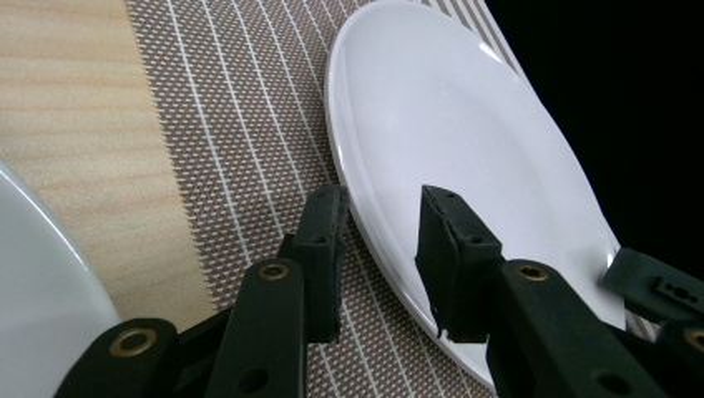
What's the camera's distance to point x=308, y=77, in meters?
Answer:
Approx. 0.148 meters
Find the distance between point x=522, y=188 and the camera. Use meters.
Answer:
Approx. 0.205 meters
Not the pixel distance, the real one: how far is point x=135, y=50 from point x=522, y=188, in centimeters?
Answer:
Approx. 19.3 centimeters
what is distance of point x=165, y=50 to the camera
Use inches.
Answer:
Approx. 4.5 inches
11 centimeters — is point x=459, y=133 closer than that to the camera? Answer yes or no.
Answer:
No
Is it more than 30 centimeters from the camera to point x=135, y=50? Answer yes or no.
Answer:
No
